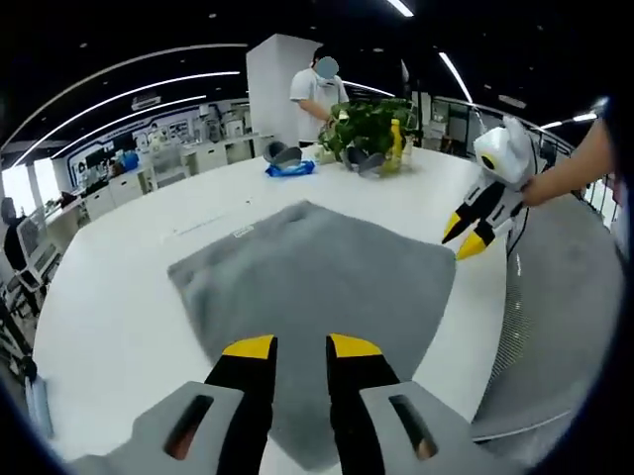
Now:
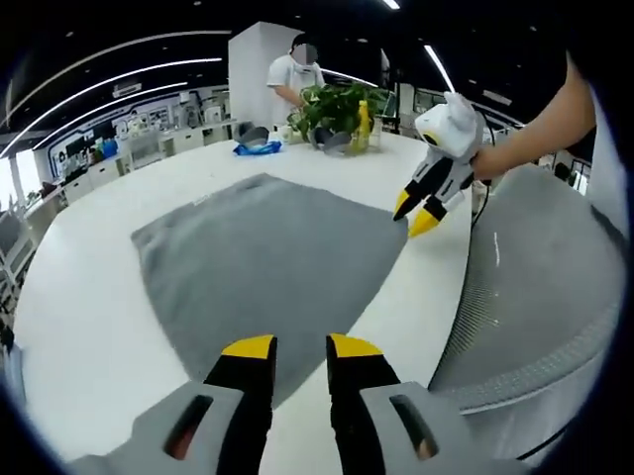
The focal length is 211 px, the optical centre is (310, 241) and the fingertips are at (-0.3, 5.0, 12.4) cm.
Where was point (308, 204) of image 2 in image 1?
[357, 238]
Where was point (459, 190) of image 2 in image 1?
[509, 217]
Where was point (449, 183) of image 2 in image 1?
[500, 209]
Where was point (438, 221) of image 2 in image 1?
[485, 245]
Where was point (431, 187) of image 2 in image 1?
[482, 211]
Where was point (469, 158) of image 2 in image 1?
[521, 185]
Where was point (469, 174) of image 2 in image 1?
[519, 201]
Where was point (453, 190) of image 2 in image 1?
[504, 216]
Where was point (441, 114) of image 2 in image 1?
[500, 138]
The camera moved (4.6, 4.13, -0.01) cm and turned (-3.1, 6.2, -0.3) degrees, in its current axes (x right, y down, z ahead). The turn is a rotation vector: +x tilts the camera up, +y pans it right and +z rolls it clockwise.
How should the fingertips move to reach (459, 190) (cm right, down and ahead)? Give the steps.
Match in image 1: (509, 217)
Lens distortion: too large to triangulate
Estimated depth ~ 21.4 cm
Right of the camera ~ 19.0 cm
Down from the camera ~ -6.5 cm
Offset = (right, down, depth) - fingertips = (19.0, -6.5, 21.4) - (-0.3, 5.0, 12.4) = (19.3, -11.5, 9.0) cm
Between the fingers? no
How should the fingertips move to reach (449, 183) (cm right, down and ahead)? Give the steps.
Match in image 1: (500, 209)
Lens distortion: too large to triangulate
Estimated depth ~ 22.4 cm
Right of the camera ~ 18.1 cm
Down from the camera ~ -7.6 cm
Offset = (right, down, depth) - fingertips = (18.1, -7.6, 22.4) - (-0.3, 5.0, 12.4) = (18.4, -12.6, 10.0) cm
Between the fingers? no
